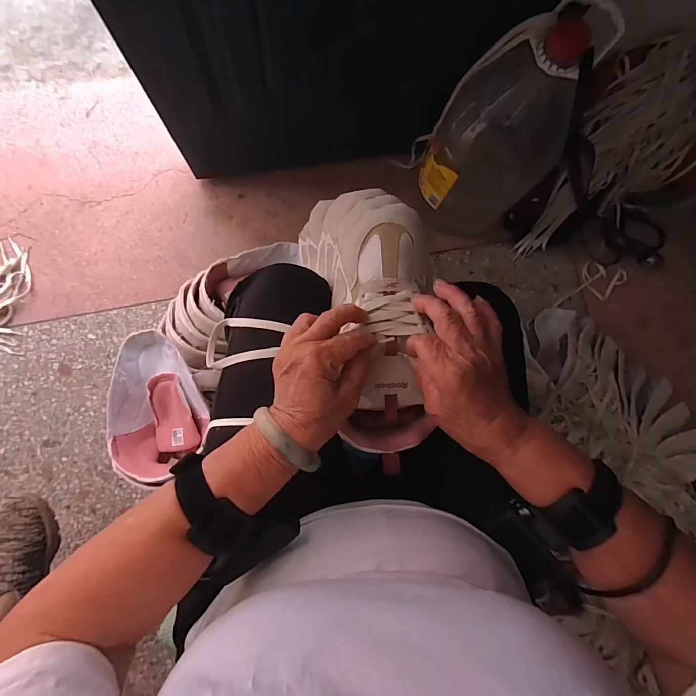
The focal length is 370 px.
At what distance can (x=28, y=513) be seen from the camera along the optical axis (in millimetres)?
573

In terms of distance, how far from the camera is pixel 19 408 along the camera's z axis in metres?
0.734

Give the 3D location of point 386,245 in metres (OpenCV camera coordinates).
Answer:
(0.035, -0.094, 0.338)

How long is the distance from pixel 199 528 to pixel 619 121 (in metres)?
0.986

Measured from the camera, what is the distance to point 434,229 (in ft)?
2.779

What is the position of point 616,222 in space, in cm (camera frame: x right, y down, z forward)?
(63.3, -29.7, 87.9)

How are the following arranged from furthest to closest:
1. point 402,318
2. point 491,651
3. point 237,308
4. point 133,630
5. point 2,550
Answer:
point 2,550 → point 237,308 → point 402,318 → point 133,630 → point 491,651

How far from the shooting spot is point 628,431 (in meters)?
0.697

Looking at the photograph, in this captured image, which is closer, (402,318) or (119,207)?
(402,318)

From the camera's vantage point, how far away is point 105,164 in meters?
0.792

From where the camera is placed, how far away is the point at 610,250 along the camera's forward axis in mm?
877

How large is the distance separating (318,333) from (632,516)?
25.3cm

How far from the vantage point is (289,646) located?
20.0cm

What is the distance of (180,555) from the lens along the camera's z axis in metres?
0.248

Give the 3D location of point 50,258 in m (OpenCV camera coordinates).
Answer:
(-0.619, -0.186, 0.764)

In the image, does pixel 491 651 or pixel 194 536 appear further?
pixel 194 536

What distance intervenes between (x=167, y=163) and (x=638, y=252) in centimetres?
108.7

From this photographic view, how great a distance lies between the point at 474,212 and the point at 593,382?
1.341 feet

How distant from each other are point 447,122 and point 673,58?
48.2cm

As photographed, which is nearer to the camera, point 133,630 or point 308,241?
point 133,630

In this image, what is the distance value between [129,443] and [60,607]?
389mm

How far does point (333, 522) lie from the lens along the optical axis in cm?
32.4

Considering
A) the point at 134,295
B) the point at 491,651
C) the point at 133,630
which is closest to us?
the point at 491,651
